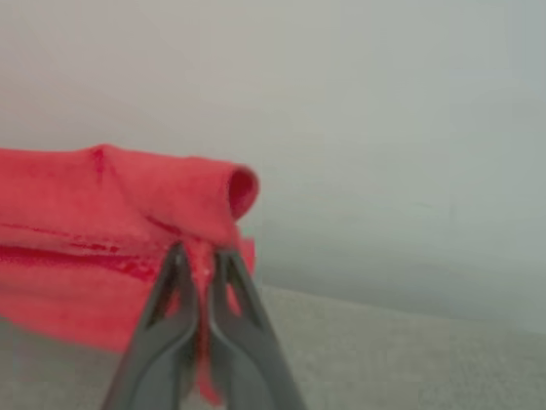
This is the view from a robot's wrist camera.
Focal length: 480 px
What's the distance from my viewpoint to point (296, 257)?
471 mm
What's the distance from my viewpoint to point (533, 22)?
328 mm
What's the distance from my viewpoint to point (242, 57)?
339 mm
What's the distance from my viewpoint to point (437, 38)?
334 mm
What's the distance from my viewpoint to point (519, 215)?
432 mm
What's the distance from my viewpoint to point (244, 3)?
316 mm
